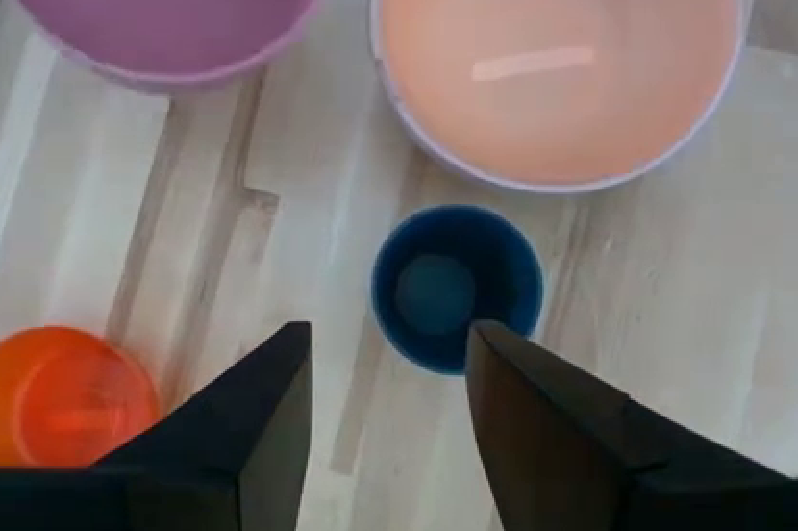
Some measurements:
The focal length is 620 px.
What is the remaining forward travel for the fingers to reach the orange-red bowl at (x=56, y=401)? 24.5 cm
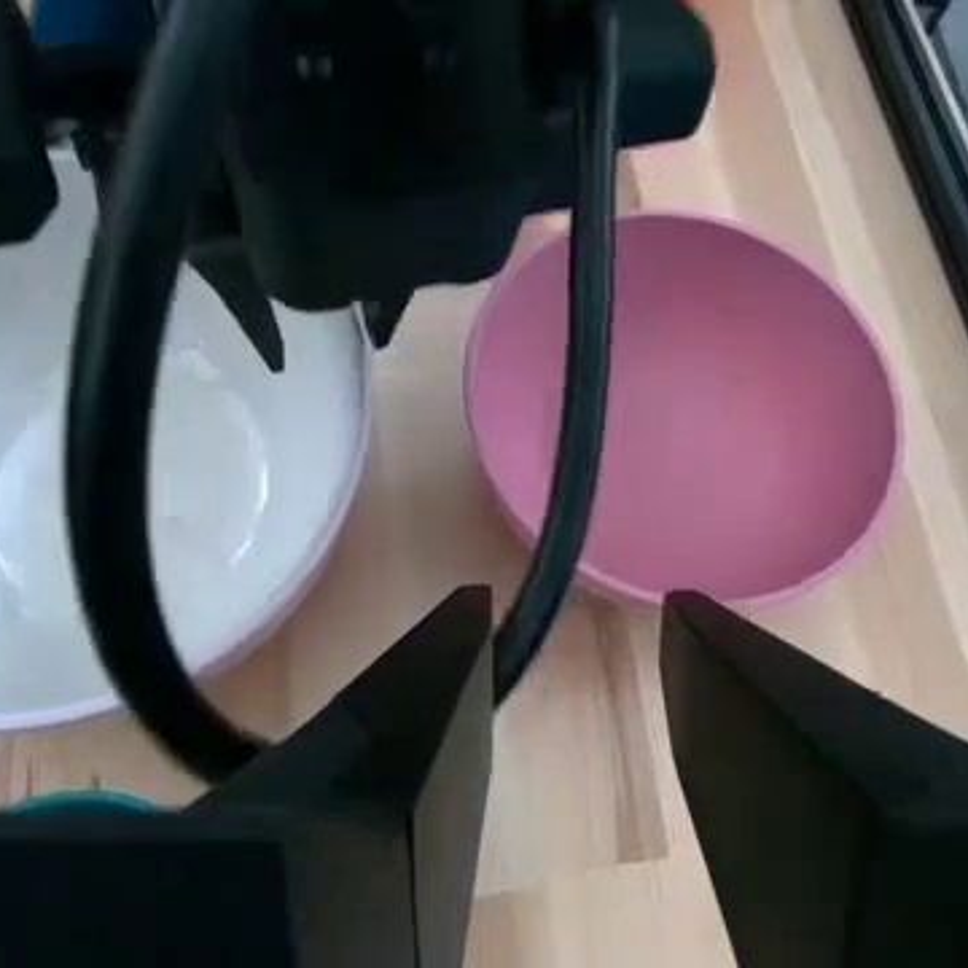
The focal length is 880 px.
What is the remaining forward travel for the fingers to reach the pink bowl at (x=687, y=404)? 25.9 cm
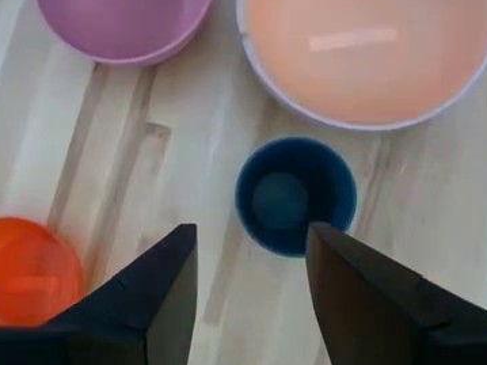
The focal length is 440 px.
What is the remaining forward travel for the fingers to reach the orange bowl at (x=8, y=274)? 24.5 cm
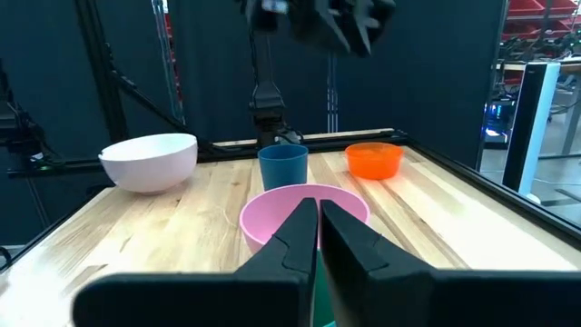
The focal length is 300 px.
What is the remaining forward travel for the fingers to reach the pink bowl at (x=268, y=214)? 22.7 cm
